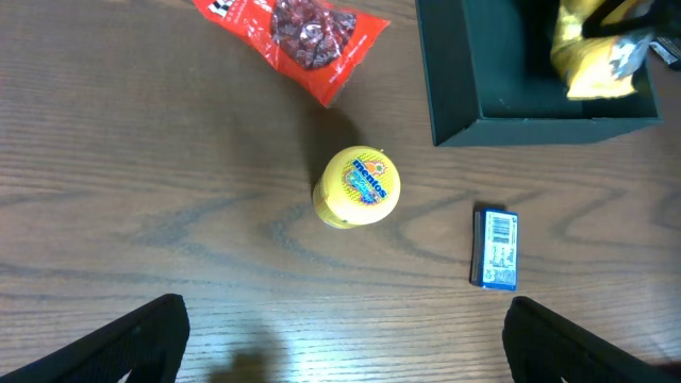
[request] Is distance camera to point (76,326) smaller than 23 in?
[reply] yes
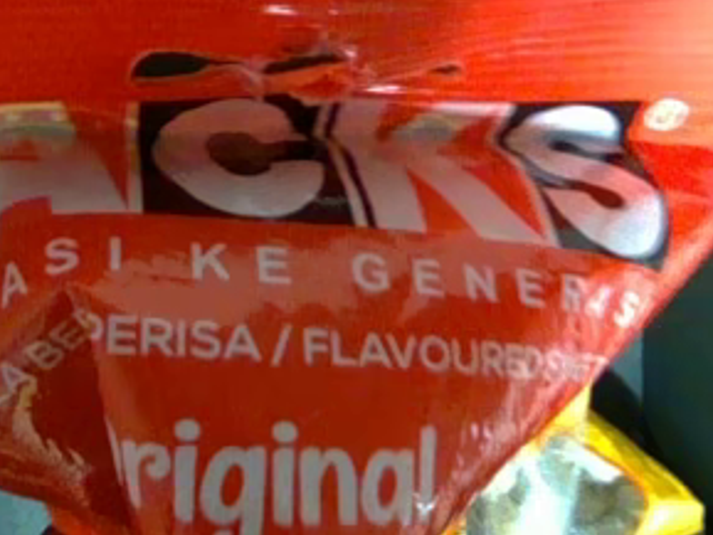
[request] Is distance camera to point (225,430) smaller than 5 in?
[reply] yes
